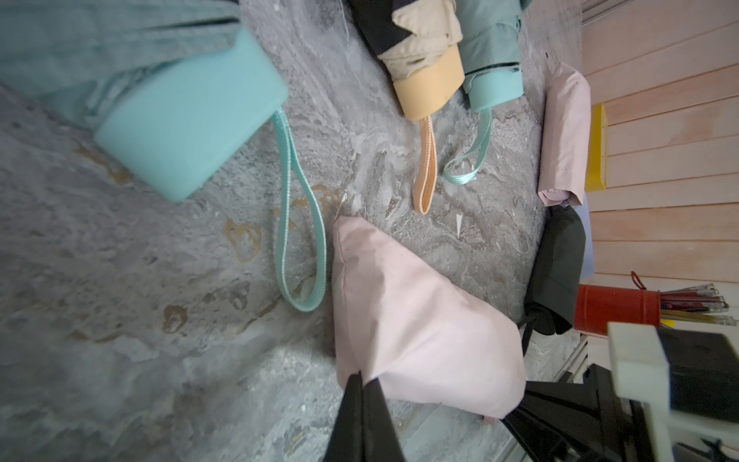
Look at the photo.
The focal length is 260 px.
### In the actual world, pixel (669, 241) is how far from pixel (564, 231)? Give it in cm. Format: JSON
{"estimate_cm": 40.8}

### Estimate the true distance between pixel (213, 268) and pixel (289, 211). Give it in cm. Format: JSON
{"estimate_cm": 3.6}

### I wonder if pixel (468, 65) is further away from the camera than pixel (213, 268). Format: JSON
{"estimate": true}

### hey which is further back, pixel (564, 231) or pixel (289, 211)
Format: JSON
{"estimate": "pixel (564, 231)"}

### How distant is pixel (200, 56) from pixel (468, 65)? Give it in cm. Format: JSON
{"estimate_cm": 19.4}

### Which one is more distant from the lens: pixel (331, 419) or pixel (669, 241)? Format: JSON
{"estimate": "pixel (669, 241)"}

### Camera distance of pixel (200, 56)? Give it in cm. Format: JSON
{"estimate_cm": 6.7}

